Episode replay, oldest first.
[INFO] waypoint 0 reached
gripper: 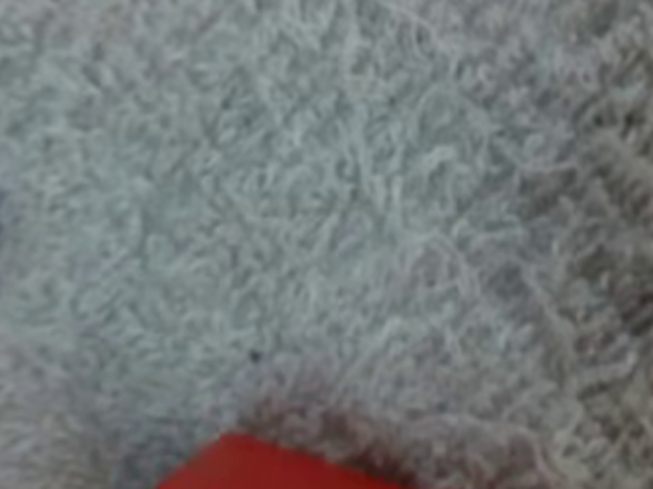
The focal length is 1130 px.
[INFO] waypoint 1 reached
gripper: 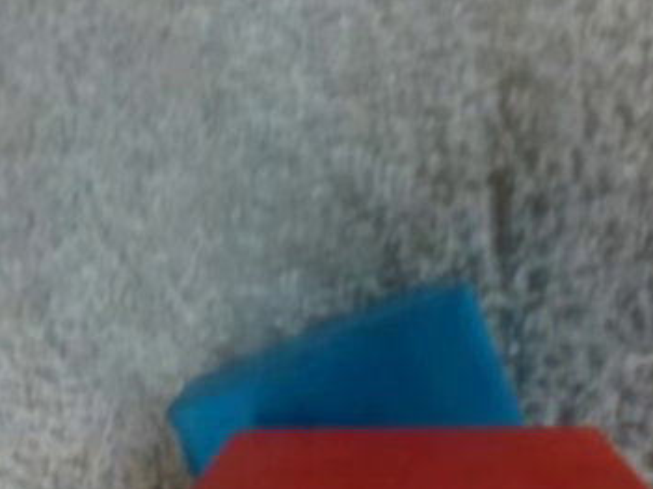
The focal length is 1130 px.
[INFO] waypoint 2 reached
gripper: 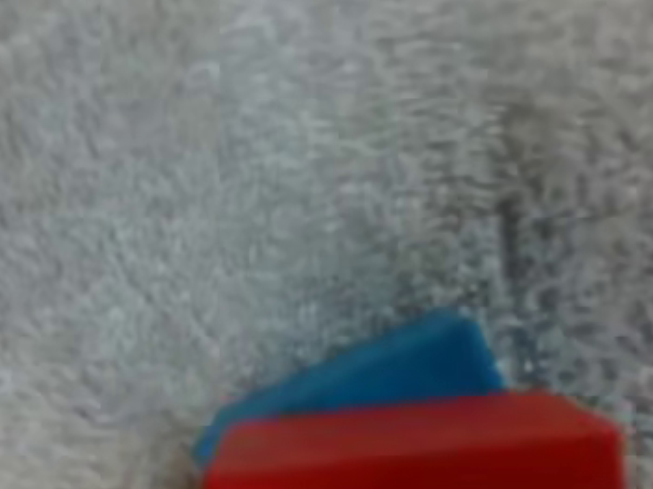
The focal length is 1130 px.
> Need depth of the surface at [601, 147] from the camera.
Along the camera's viewing axis, the surface at [601, 147] is 17.1 cm out.
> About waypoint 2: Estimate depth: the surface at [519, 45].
In camera coordinates, the surface at [519, 45] has a depth of 17.1 cm.
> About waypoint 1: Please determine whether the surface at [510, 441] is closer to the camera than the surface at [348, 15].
yes
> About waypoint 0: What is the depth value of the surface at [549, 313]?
The distance from the camera to the surface at [549, 313] is 13.5 cm.
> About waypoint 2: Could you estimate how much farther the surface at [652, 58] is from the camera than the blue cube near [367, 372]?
The camera's distance to the surface at [652, 58] is greater than its distance to the blue cube near [367, 372] by 3.5 cm.
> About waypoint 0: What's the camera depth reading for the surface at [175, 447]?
In camera coordinates, the surface at [175, 447] has a depth of 13.9 cm.
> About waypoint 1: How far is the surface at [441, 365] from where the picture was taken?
By my estimate, the surface at [441, 365] is 13.0 cm from the camera.
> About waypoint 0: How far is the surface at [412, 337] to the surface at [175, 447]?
From the surface at [412, 337] to the surface at [175, 447] it is 3.2 cm.
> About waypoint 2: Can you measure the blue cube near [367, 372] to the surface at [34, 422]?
The direct distance between the blue cube near [367, 372] and the surface at [34, 422] works out to 6.2 cm.
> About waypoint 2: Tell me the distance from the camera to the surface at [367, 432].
The surface at [367, 432] lies at roughly 11.9 cm from the camera.
